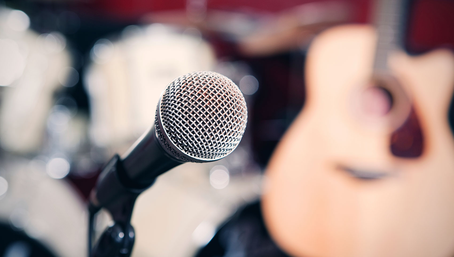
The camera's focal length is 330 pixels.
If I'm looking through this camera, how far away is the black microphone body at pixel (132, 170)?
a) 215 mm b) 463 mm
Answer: a) 215 mm
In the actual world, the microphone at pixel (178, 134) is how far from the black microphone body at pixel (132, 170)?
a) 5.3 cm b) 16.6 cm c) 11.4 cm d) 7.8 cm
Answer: a) 5.3 cm
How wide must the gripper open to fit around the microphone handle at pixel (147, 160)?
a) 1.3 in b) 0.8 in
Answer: a) 1.3 in
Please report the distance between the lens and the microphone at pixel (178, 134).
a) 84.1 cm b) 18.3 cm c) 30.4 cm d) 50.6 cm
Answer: b) 18.3 cm
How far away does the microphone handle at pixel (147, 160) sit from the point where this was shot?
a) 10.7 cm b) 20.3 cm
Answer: b) 20.3 cm
